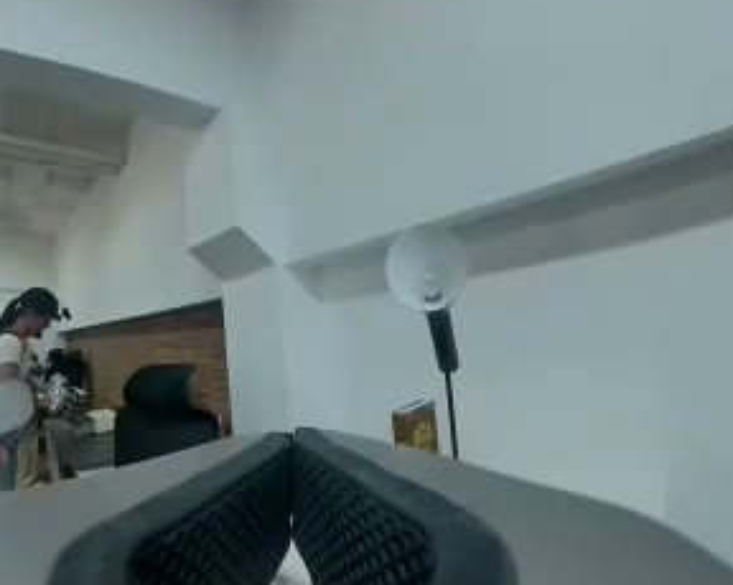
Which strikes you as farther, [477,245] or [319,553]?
[477,245]

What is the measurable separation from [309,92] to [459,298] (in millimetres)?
868

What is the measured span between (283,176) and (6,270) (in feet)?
18.432

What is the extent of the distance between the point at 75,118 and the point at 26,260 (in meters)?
3.338

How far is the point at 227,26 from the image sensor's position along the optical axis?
137.3cm

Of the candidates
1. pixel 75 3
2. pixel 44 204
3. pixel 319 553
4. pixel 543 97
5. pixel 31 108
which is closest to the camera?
pixel 319 553

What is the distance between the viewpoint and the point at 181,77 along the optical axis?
3.892 ft

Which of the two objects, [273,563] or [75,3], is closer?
[273,563]

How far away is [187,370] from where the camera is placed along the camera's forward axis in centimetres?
115.6

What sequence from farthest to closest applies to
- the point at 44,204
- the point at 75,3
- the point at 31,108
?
the point at 44,204 > the point at 31,108 > the point at 75,3

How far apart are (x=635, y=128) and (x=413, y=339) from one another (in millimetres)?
809

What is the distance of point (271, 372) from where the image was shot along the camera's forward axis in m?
1.339

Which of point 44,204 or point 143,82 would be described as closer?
point 143,82

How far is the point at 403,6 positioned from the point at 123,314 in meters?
2.766

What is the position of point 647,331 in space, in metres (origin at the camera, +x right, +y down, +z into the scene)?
(0.642, 0.103, 0.809)

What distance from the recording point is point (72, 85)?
0.975m

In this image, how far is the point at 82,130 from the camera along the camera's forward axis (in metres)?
2.620

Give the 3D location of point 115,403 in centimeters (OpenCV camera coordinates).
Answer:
(-226.5, 109.5, 307.0)

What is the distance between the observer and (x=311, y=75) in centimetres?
122.3

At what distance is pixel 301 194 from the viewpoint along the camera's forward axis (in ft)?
4.162

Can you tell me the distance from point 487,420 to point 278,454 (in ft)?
3.484

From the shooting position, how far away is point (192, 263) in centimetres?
189.5

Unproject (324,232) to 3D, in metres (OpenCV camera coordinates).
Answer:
(-0.132, -0.190, 1.206)
